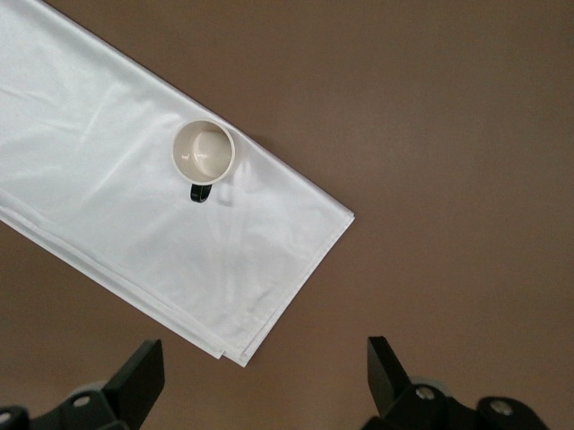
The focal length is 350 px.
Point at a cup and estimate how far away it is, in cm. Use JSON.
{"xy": [204, 147], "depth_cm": 57.3}
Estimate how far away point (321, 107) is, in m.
0.559
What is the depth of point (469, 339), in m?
0.601
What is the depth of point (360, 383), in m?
0.619
